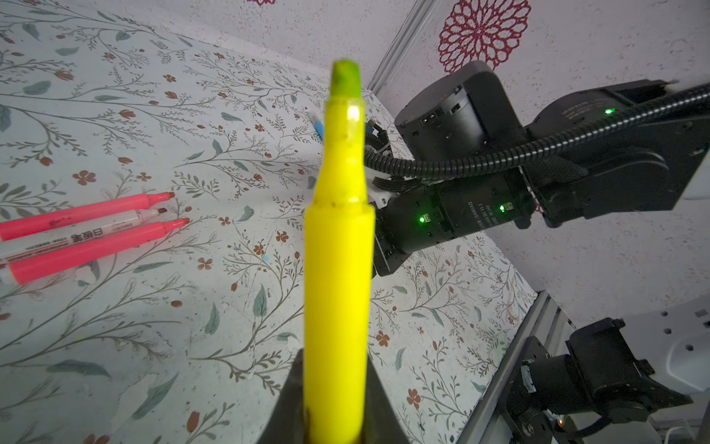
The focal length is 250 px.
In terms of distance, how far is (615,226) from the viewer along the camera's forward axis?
0.51m

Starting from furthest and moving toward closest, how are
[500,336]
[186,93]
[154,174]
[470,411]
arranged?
1. [500,336]
2. [186,93]
3. [470,411]
4. [154,174]

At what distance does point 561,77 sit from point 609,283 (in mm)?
416

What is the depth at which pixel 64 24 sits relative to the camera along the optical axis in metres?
0.34

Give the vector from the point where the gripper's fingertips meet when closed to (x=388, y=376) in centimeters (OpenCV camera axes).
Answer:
(6.1, 11.2, 18.2)

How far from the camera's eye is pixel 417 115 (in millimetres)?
175

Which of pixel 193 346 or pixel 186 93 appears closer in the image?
pixel 193 346

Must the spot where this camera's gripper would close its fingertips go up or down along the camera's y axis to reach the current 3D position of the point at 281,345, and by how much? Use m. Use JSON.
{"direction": "down", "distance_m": 0.063}

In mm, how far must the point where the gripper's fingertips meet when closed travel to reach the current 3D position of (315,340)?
44

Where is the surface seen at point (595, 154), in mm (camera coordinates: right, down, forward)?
(158, -36, 150)

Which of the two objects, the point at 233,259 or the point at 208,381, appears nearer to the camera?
the point at 208,381

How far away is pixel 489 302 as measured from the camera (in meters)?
0.46

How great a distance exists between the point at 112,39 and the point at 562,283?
0.96 m

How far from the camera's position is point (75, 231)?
198 millimetres

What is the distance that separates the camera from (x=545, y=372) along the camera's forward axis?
0.35 m

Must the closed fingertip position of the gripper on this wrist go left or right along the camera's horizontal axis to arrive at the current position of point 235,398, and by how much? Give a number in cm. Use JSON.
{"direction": "left", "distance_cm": 7.9}

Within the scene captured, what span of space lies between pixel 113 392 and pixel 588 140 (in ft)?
1.08

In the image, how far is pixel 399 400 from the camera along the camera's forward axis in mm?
267

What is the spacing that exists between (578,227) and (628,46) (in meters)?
0.32

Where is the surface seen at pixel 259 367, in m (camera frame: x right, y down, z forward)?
(-0.066, 0.123, 0.221)

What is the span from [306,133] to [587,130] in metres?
0.41

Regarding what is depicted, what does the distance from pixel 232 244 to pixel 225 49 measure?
0.44 m

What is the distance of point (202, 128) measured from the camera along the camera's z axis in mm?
351

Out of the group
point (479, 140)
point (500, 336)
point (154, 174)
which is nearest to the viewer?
point (479, 140)

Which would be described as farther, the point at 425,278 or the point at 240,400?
the point at 425,278

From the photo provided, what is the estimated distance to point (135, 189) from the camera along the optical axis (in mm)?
257

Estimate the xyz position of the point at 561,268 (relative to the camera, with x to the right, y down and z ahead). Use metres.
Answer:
(0.526, 0.107, 0.574)
